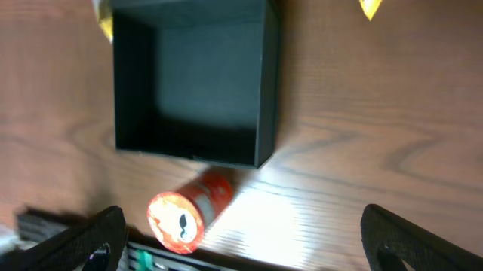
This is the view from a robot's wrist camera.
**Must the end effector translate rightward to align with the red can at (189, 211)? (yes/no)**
no

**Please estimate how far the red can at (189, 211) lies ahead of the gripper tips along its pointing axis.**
around 5.5 in

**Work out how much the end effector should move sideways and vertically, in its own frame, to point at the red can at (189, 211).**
2.2 in to the left, 4.7 in down

